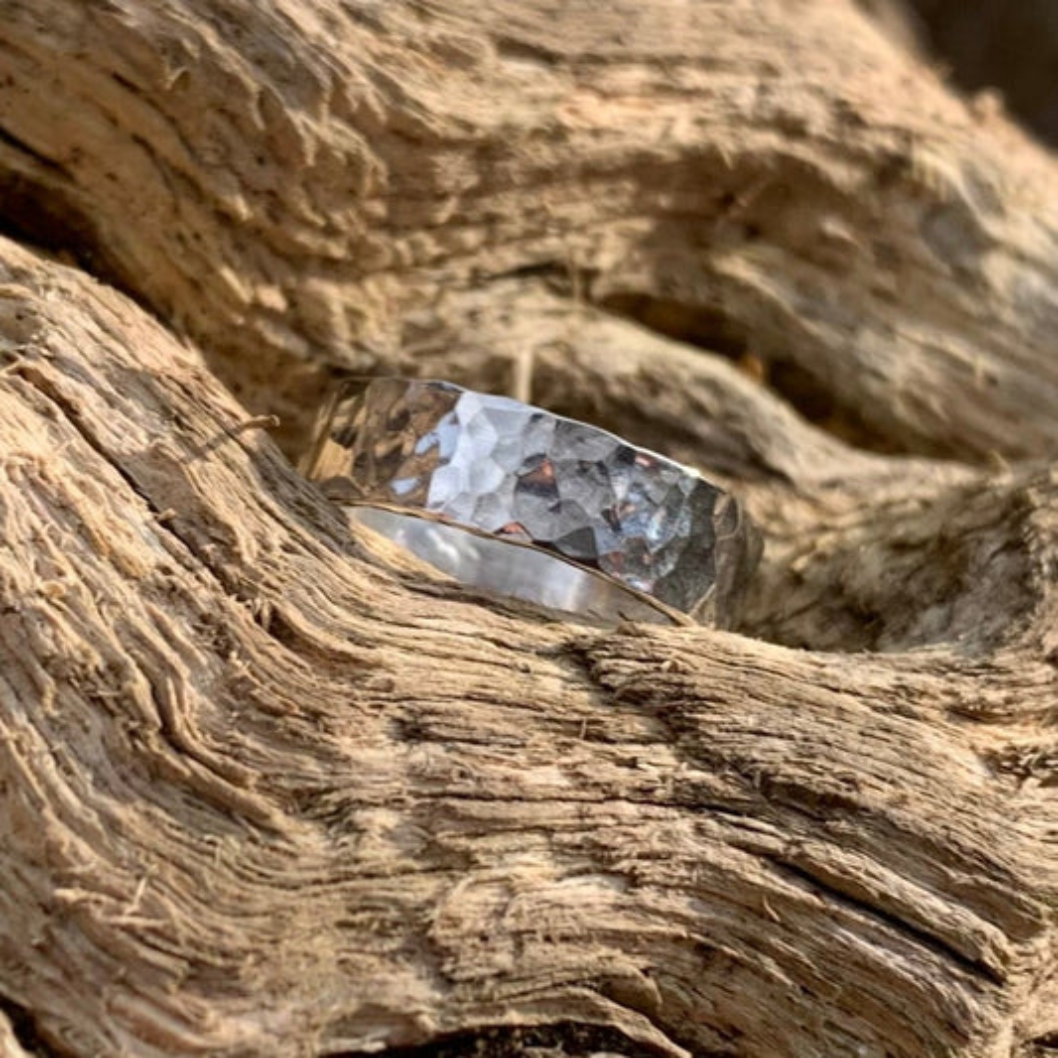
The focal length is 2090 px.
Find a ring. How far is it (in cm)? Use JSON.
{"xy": [532, 505], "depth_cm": 9.1}
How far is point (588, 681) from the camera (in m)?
0.08
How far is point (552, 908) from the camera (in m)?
0.08
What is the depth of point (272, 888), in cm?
7.6
